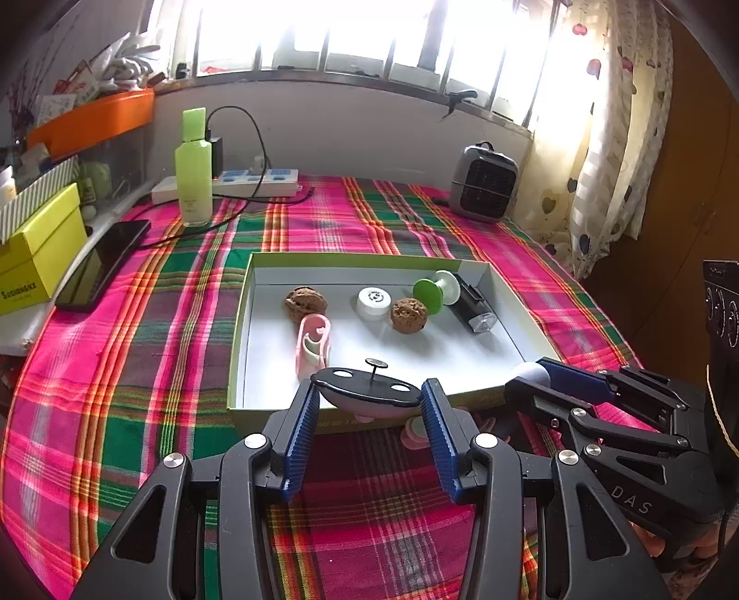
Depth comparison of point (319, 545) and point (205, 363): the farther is point (205, 363).
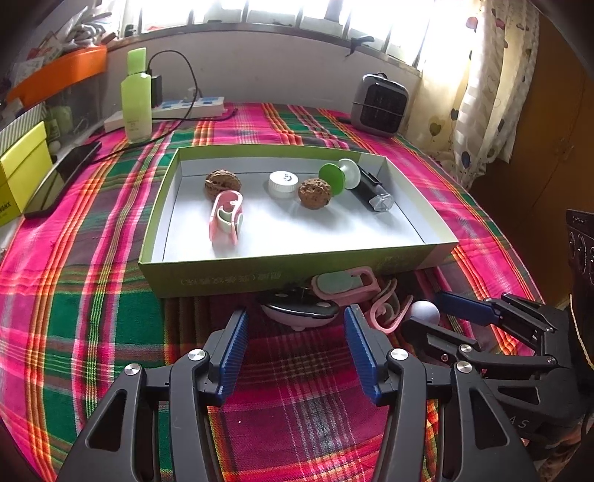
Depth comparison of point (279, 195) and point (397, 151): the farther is point (397, 151).
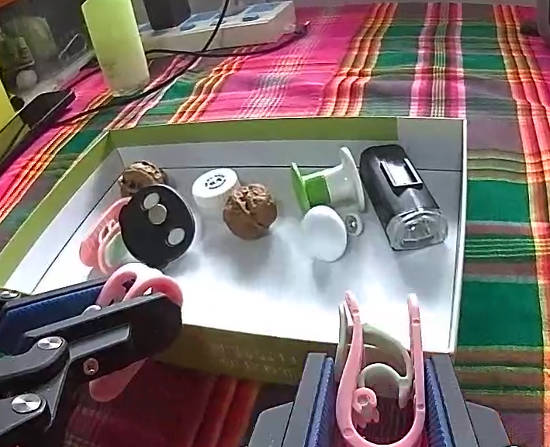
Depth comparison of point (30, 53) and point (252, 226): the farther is point (30, 53).
